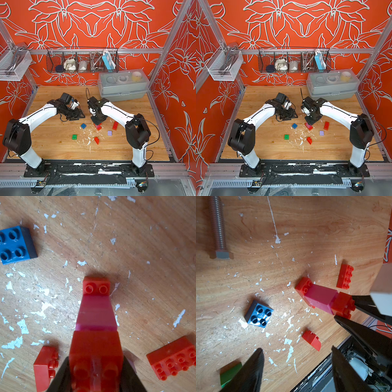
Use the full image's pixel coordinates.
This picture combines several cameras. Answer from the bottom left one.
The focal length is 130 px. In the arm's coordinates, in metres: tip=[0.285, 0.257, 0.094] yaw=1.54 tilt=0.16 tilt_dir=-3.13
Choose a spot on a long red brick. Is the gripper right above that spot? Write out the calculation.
Long red brick: pixel (174, 357)
Going straight down, the gripper lands at: (96, 311)
Gap right in the picture ≈ 0.109 m
Gap up in the picture ≈ -0.058 m
Picture right, in the arm's axes = (cos(yaw), sin(yaw)) = (cos(1.54), sin(1.54)) = (0.031, 1.000)
Picture up, in the arm's axes = (-sin(yaw), cos(yaw)) = (-1.000, 0.031)
Move = gap right * picture right + gap up * picture up = 0.109 * (0.031, 1.000) + (-0.058) * (-1.000, 0.031) = (0.061, 0.107) m
New position = tip + move = (0.285, 0.257) + (0.061, 0.107) = (0.346, 0.364) m
Length of the move = sqrt(0.061^2 + 0.107^2) = 0.123 m
Lined up (within 0.02 m)? 0.123 >= 0.02, so no
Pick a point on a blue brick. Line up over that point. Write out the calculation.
Blue brick: pixel (13, 244)
Going straight down, the gripper lands at: (96, 311)
Gap right in the picture ≈ -0.089 m
Gap up in the picture ≈ 0.080 m
Picture right, in the arm's axes = (cos(yaw), sin(yaw)) = (cos(1.54), sin(1.54)) = (0.031, 1.000)
Picture up, in the arm's axes = (-sin(yaw), cos(yaw)) = (-1.000, 0.031)
Move = gap right * picture right + gap up * picture up = -0.089 * (0.031, 1.000) + 0.080 * (-1.000, 0.031) = (-0.083, -0.087) m
New position = tip + move = (0.285, 0.257) + (-0.083, -0.087) = (0.202, 0.170) m
Length of the move = sqrt((-0.083)^2 + (-0.087)^2) = 0.120 m
Lined up before moving (within 0.02 m)? 0.120 >= 0.02, so no
